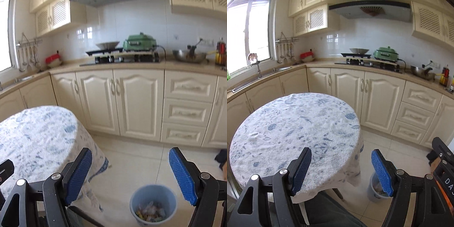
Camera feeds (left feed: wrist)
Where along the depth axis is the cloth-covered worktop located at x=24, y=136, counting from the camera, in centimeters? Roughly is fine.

Around 40 cm.

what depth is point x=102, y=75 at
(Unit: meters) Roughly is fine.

The depth is 1.09 m.

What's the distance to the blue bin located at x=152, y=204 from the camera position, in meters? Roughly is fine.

It's 0.69 m away.

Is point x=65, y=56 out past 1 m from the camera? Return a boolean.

true

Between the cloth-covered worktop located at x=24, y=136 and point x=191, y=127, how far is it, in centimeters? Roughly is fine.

Estimated: 112 cm.

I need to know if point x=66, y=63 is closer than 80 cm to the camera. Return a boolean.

false

